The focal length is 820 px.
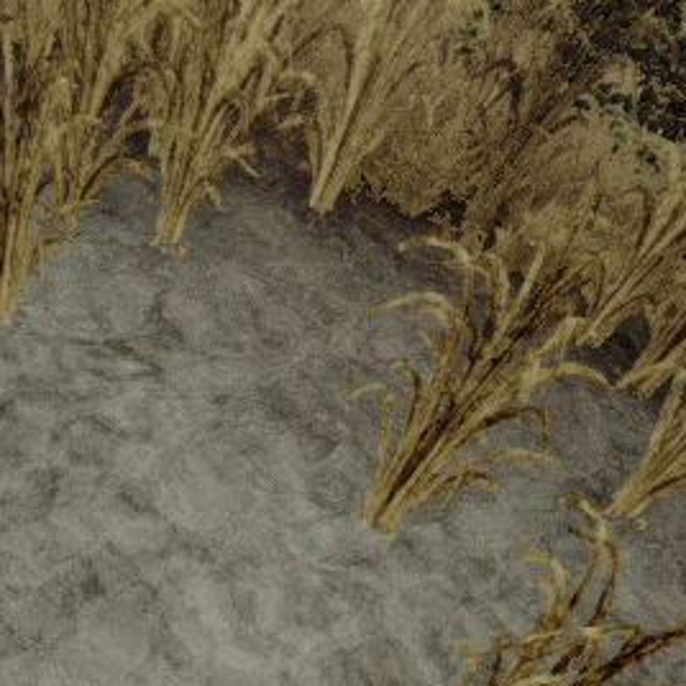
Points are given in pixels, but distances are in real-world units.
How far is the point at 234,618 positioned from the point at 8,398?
1178 millimetres

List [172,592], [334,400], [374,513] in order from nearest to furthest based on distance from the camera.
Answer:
[172,592] < [374,513] < [334,400]

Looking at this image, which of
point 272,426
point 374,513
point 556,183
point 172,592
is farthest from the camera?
point 556,183

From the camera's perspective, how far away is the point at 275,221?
4.60 metres

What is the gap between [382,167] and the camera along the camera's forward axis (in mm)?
4943

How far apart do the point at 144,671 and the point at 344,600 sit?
2.58 ft

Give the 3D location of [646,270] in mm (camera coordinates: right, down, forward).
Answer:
(1441, -321, 4436)

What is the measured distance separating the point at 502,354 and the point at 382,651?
41.3 inches

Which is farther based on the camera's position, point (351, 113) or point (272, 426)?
point (351, 113)

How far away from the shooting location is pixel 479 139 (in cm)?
518

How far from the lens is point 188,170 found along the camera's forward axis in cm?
383

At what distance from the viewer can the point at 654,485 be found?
3599 millimetres

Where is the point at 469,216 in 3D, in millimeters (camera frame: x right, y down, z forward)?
(710, -725, 5273)

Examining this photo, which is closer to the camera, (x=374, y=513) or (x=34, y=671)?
(x=34, y=671)

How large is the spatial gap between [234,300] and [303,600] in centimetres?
163

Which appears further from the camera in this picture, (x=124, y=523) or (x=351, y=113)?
(x=351, y=113)

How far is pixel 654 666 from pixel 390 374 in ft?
5.26

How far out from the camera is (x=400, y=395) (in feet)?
12.6

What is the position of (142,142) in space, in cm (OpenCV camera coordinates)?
(-117, -112, 470)

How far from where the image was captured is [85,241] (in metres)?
3.82

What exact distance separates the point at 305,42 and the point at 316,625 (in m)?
3.79

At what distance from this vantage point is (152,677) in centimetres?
230

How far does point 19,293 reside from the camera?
3.36 metres
